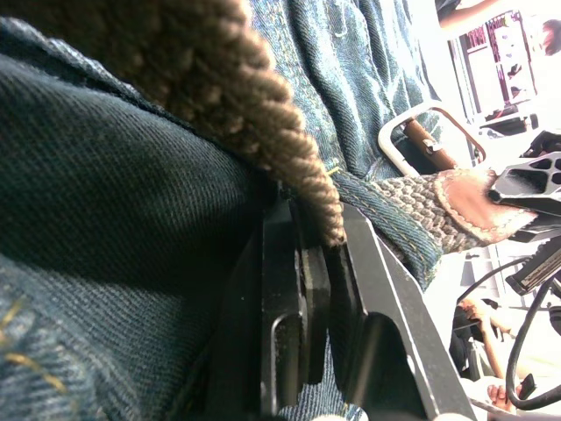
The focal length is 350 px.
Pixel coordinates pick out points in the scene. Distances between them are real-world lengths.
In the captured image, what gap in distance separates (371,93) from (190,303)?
152mm

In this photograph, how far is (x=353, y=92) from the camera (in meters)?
0.173

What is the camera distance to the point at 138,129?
0.216ft

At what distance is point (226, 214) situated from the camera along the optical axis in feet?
0.272

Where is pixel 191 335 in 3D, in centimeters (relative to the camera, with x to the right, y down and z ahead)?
(-1.9, 2.7, 7.4)

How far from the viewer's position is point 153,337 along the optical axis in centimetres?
6.8

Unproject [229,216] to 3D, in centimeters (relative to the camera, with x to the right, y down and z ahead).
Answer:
(-1.3, 0.2, 8.4)

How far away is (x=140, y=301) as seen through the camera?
0.222 feet

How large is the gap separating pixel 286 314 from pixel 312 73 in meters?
0.112

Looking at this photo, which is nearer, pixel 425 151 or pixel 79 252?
pixel 79 252

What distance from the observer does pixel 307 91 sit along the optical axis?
13.5cm

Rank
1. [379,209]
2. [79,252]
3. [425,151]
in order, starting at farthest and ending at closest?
1. [425,151]
2. [379,209]
3. [79,252]

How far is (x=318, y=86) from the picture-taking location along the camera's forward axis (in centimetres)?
14.2

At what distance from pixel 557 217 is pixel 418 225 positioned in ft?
0.245

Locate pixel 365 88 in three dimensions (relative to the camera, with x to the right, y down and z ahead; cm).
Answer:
(4.5, -6.4, 18.1)

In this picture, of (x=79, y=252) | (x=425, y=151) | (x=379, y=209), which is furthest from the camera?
(x=425, y=151)

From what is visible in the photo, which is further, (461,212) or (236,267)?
(461,212)

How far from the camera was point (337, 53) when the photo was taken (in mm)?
167

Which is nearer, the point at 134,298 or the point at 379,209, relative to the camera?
the point at 134,298

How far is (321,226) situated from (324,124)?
8.2 centimetres

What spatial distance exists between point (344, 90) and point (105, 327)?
13.6 centimetres

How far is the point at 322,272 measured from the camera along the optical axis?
64 millimetres

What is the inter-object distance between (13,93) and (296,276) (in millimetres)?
54
